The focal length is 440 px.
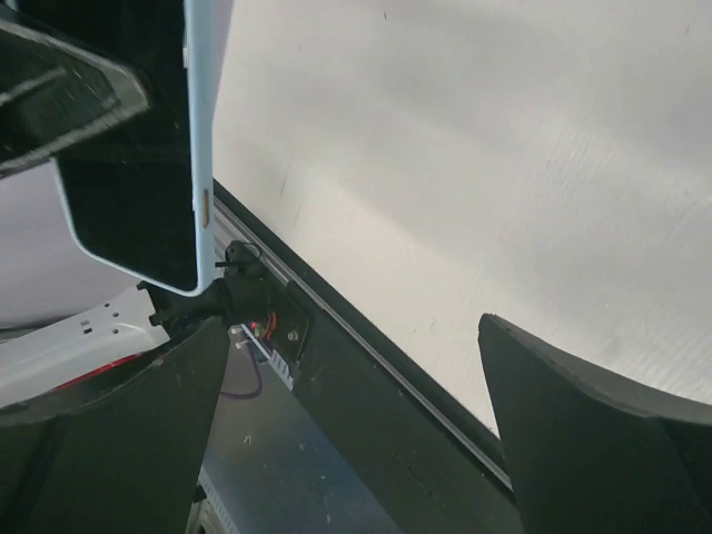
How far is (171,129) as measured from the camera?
0.168m

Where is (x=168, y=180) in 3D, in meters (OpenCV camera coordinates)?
(-0.080, -0.039, 0.184)

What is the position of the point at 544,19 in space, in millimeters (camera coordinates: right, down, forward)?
(130, -176, 299)

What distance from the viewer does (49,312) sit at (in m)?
0.713

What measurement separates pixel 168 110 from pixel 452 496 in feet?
1.242

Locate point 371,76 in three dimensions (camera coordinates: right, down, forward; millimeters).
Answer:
(13, -190, 417)

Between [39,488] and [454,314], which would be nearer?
[39,488]

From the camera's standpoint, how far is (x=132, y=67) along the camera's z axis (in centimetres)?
15.6

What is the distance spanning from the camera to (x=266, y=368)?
0.596 metres

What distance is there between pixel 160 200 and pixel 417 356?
0.282 m

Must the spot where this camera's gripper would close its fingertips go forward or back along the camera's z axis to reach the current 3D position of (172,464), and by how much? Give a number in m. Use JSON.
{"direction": "back", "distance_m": 0.045}

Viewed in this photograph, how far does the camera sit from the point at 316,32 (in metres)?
0.466

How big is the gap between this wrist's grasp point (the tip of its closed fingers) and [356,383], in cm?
33.3

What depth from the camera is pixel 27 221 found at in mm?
629

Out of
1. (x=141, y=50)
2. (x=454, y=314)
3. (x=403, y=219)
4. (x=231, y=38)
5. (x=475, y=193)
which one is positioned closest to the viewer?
(x=141, y=50)

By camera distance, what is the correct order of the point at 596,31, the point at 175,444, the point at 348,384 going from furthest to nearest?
the point at 348,384
the point at 596,31
the point at 175,444

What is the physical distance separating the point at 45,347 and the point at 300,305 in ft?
0.852

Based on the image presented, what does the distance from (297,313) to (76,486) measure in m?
0.457

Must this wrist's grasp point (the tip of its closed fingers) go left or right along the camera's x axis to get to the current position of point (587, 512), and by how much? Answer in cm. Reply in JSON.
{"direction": "right", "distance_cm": 4.5}

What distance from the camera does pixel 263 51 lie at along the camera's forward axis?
0.539 meters

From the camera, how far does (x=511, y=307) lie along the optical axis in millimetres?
337

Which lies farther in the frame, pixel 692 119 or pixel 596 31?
pixel 596 31

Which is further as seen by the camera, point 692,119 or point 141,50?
point 692,119

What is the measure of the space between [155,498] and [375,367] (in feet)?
1.178

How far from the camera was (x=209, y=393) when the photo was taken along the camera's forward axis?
130 millimetres

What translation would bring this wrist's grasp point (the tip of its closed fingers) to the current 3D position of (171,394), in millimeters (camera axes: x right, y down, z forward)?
(-43, 12, -45)

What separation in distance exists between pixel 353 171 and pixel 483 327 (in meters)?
0.329
